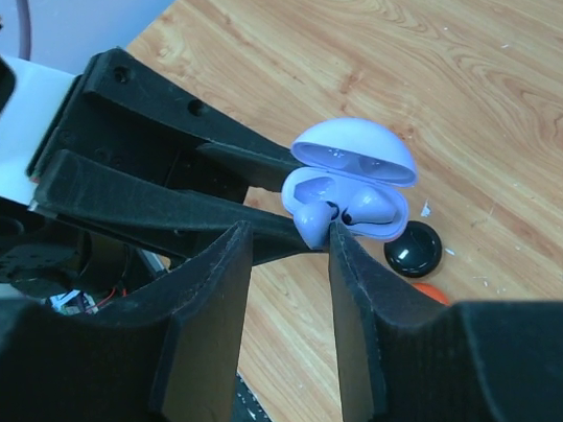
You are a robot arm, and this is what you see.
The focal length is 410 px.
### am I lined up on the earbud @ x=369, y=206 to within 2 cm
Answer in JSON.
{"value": false}

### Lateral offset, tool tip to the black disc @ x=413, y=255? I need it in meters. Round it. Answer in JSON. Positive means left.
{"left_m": -0.10}

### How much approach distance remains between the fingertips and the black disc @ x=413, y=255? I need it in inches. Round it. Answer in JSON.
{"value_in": 4}

